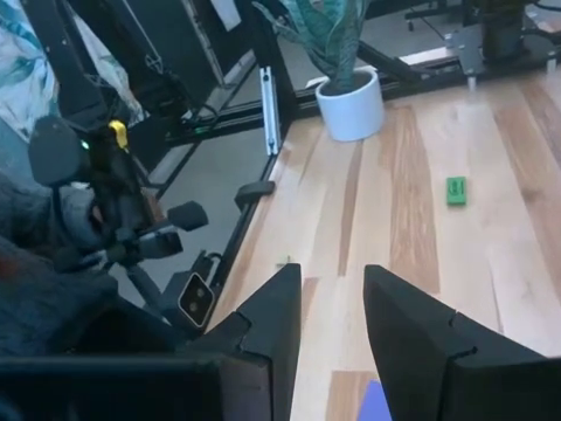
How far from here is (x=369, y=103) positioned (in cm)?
55.0

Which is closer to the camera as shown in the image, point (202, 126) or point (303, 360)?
point (303, 360)

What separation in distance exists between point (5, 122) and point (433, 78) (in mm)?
1964

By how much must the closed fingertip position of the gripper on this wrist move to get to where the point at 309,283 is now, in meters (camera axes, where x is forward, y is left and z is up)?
(0.285, -0.015, -0.056)

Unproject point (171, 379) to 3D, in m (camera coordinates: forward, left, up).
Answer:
(0.036, 0.010, -0.016)

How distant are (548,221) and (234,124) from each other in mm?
570

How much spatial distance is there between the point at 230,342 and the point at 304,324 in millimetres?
306

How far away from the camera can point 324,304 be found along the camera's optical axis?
0.365 m

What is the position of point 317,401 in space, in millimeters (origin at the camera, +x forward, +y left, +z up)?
(296, -29, -150)

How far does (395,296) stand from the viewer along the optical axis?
82 millimetres

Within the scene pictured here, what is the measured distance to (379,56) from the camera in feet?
1.969

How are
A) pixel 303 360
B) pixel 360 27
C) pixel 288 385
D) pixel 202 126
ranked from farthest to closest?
pixel 202 126 > pixel 360 27 > pixel 303 360 > pixel 288 385

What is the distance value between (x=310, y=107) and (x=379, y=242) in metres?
0.368

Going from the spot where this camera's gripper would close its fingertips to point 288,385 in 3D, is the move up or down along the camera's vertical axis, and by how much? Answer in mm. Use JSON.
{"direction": "down", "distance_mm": 17}

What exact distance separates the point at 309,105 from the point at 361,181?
260 millimetres

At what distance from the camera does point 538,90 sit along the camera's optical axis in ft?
1.672

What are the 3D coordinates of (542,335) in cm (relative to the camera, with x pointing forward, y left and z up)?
(27.1, -19.5, -9.3)

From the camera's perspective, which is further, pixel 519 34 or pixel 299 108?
pixel 299 108

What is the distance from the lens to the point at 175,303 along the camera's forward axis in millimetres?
364

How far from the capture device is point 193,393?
0.037 metres

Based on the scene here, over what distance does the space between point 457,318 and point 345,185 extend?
0.436 meters

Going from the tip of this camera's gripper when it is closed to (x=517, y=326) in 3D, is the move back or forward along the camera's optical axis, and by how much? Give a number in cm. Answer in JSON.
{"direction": "forward", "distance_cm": 17.4}

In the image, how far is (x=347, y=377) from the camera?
0.990ft

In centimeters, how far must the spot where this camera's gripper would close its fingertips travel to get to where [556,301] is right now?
27.4

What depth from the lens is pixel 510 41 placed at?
1.782ft

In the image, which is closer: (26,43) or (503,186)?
(503,186)

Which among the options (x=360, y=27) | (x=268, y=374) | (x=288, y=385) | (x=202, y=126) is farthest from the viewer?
(x=202, y=126)
